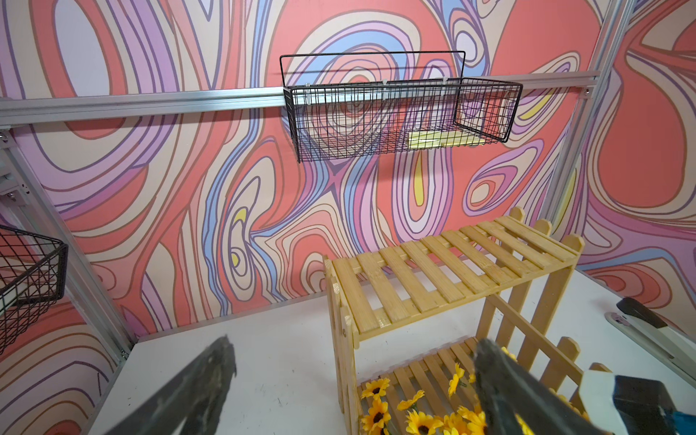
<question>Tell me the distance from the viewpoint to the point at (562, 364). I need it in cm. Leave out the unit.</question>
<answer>32.4</answer>
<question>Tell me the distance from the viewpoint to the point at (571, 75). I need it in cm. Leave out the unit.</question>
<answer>59.6</answer>
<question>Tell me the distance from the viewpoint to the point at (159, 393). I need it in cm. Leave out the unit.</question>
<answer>6.8</answer>
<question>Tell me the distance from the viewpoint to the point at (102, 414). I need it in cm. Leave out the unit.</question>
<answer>42.1</answer>
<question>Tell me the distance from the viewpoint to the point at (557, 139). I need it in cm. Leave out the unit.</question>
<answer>70.1</answer>
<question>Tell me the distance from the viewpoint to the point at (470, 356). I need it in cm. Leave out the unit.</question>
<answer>47.6</answer>
